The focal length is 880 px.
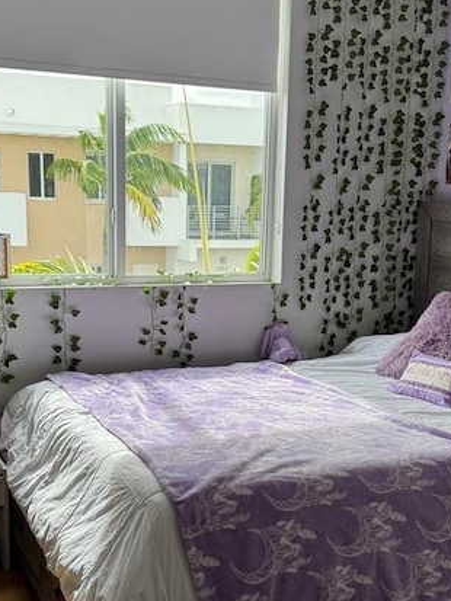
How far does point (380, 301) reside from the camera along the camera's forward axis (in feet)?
14.1

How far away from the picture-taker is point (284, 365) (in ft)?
12.6

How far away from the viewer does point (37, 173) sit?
3.67 metres

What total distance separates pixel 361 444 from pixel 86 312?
5.02 feet

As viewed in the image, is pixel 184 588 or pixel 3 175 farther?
pixel 3 175

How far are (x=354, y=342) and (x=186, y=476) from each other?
1.98 metres

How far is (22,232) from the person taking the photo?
144 inches

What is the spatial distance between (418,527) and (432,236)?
6.79 feet

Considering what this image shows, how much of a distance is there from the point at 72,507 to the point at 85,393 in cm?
81

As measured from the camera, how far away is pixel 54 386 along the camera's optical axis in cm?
337

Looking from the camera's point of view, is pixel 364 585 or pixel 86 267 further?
pixel 86 267

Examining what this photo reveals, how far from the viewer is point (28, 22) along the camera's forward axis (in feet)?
11.4

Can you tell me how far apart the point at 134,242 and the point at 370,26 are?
1464mm

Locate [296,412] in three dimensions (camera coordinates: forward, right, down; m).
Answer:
(3.06, 0.25, 0.40)

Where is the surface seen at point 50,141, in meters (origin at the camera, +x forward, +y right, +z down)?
(3.68, -0.72, -0.65)

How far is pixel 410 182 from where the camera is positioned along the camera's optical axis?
4.25 m

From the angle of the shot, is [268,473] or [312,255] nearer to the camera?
[268,473]

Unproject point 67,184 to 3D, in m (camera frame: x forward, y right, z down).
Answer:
(3.73, -0.66, -0.49)

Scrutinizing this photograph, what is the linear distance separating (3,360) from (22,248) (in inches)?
18.5

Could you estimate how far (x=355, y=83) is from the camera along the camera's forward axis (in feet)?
13.4

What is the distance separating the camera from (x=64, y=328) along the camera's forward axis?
3684mm
